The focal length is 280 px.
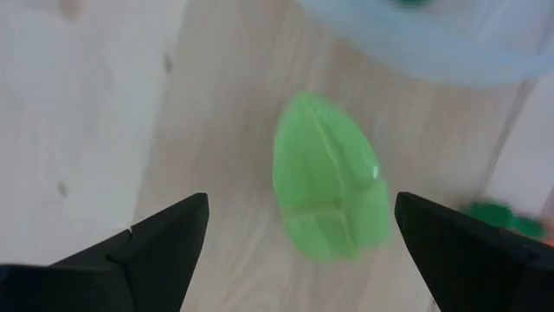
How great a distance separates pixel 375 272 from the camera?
169mm

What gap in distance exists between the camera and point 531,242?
0.220ft

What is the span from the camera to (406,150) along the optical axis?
15.7cm

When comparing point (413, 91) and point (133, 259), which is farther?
point (413, 91)

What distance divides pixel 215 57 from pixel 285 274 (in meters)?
0.125

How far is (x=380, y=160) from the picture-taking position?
0.157 metres

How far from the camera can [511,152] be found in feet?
0.536

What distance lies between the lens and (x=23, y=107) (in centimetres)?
13.7

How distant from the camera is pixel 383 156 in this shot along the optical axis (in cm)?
15.7

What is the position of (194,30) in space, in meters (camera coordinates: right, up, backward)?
(-0.042, 0.063, -0.138)

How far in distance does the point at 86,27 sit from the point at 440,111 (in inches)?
7.38

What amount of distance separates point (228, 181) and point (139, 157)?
0.047m

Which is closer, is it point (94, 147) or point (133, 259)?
point (133, 259)

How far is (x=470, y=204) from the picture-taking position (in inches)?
6.54

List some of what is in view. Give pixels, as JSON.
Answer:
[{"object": "light yellow-green leafy toy", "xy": [329, 178]}]

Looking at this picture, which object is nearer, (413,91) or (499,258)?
(499,258)

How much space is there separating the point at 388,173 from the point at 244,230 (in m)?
0.087

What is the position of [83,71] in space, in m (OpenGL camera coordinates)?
(-0.096, 0.043, -0.136)
